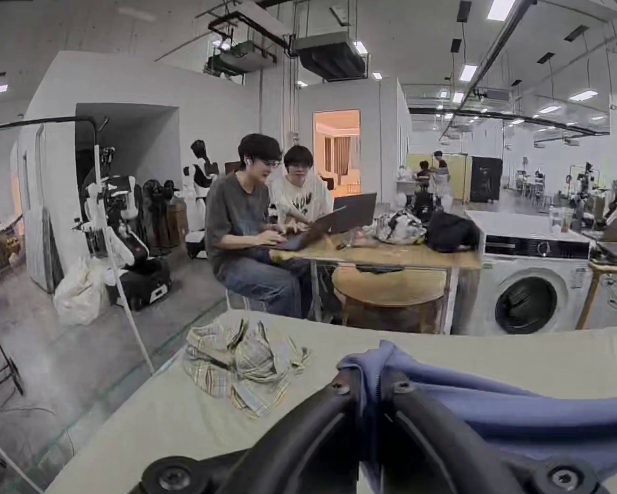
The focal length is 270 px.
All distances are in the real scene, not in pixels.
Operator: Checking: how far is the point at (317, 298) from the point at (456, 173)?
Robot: Around 6.22 m
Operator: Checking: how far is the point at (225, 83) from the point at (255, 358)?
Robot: Around 5.64 m
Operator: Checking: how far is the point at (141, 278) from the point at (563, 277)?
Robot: Around 3.06 m
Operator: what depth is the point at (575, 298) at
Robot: Around 0.84 m
